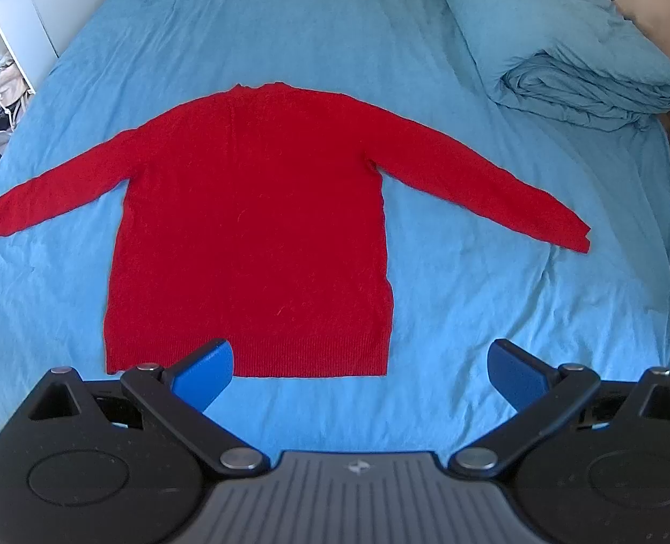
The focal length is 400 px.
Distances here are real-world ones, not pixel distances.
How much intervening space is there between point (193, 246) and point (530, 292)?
1.797ft

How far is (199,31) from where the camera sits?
0.871 m

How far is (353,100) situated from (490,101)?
0.297m

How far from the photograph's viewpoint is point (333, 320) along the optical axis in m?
0.568

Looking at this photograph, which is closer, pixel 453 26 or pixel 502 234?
pixel 502 234

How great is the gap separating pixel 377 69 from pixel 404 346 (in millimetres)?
605

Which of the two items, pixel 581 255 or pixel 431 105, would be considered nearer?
pixel 581 255

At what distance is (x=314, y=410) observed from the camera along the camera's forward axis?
1.697 ft

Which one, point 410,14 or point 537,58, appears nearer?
point 537,58

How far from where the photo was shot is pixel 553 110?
71.6 centimetres

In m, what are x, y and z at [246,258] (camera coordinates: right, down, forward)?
(-0.136, -0.021, 0.606)

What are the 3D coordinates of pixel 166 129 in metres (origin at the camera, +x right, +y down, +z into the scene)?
(-0.342, -0.282, 0.715)

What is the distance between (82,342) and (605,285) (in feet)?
2.929

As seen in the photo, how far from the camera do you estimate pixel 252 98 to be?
2.453ft

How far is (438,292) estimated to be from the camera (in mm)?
593

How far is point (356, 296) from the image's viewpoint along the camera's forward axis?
58.2 centimetres

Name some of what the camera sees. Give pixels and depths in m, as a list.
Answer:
- folded blue duvet (567,41): 0.604 m

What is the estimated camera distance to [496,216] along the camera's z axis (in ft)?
2.106
